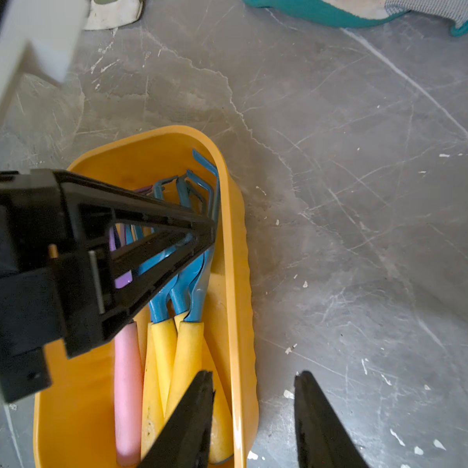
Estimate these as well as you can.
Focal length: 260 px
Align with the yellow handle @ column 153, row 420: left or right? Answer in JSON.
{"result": "left"}
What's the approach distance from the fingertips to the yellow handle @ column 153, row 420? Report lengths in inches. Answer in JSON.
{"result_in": 2.2}
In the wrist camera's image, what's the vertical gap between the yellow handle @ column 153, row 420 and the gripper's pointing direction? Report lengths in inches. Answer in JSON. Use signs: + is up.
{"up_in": -4.7}
